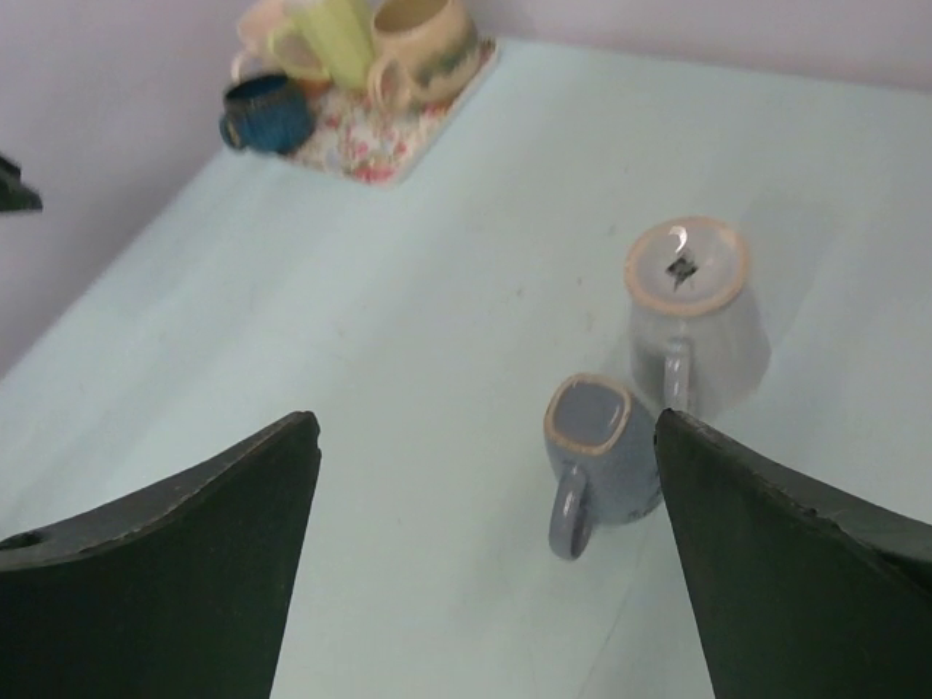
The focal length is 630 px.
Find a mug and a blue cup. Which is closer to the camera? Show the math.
Mug: pixel (597, 423), depth ~ 31.3 cm
Blue cup: pixel (267, 123), depth ~ 66.3 cm
Compare the depths: 31.3 < 66.3
Answer: mug
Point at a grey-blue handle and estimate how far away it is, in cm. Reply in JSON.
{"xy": [571, 516], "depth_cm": 32.5}
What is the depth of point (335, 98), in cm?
71.8
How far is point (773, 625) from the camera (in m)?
0.09
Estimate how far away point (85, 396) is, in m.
0.60
